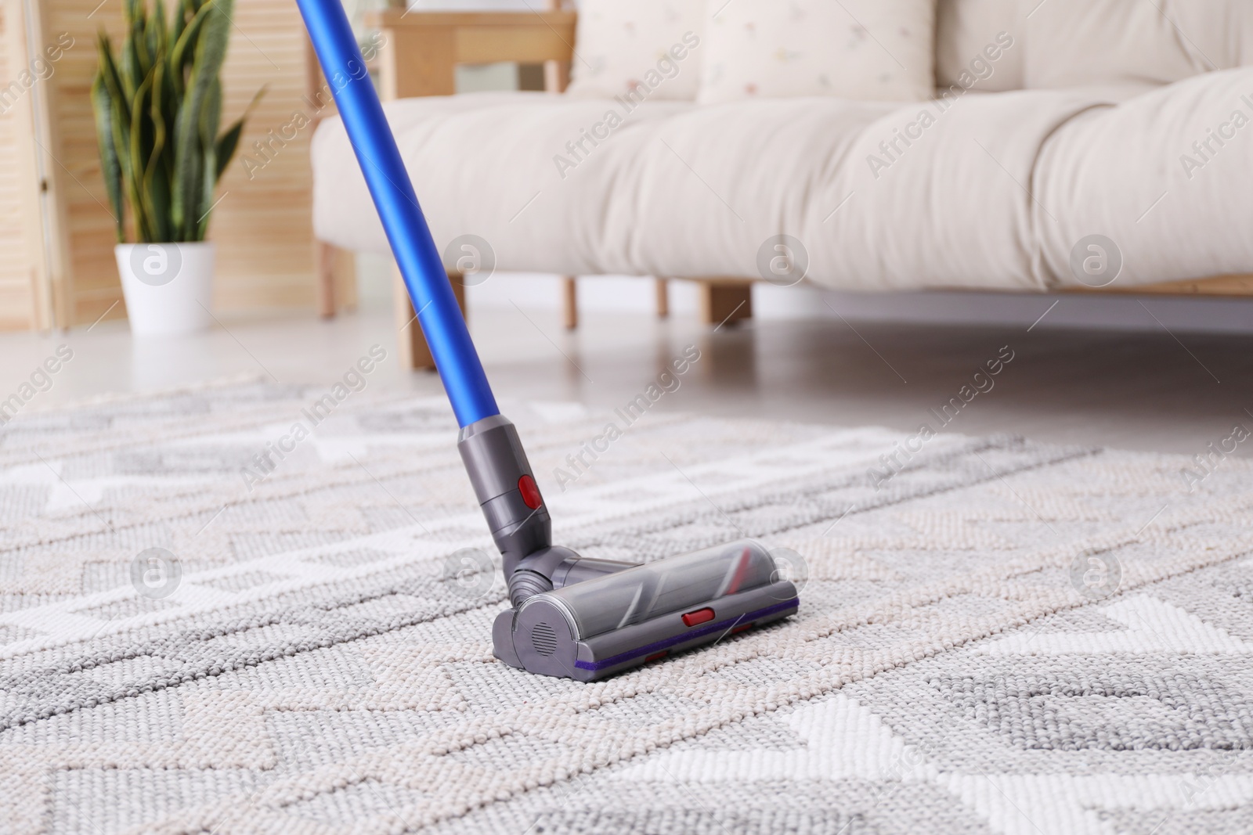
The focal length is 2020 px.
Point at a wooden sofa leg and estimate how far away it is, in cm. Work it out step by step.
Pixel: (411, 327)
Edges: (409, 368), (450, 275)
Apparent size = √((450 − 409)² + (368 − 275)²) = 102 px
Actual size ≈ 15.1 cm
Distance from the camera = focal length × actual size ÷ apparent size = 2020 × 15.1 ÷ 102 = 299.0 cm
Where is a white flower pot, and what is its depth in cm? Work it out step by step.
Pixel: (167, 286)
Edges: (118, 244), (208, 325)
Apparent size = √((208 − 118)² + (325 − 244)²) = 121 px
Actual size ≈ 22.4 cm
Distance from the camera = focal length × actual size ÷ apparent size = 2020 × 22.4 ÷ 121 = 374.0 cm
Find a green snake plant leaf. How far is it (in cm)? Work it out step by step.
Pixel: (117, 115)
Edges: (102, 33), (131, 210)
Apparent size = √((131 − 102)² + (210 − 33)²) = 179 px
Actual size ≈ 33.2 cm
Distance from the camera = focal length × actual size ÷ apparent size = 2020 × 33.2 ÷ 179 = 374.7 cm
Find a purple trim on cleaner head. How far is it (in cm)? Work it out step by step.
Pixel: (684, 638)
Edges: (574, 665), (799, 600)
Apparent size = √((799 − 574)² + (665 − 600)²) = 234 px
Actual size ≈ 19.8 cm
Distance from the camera = focal length × actual size ÷ apparent size = 2020 × 19.8 ÷ 234 = 170.9 cm
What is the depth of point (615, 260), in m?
2.579
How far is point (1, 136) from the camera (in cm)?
377.9
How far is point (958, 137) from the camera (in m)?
2.289
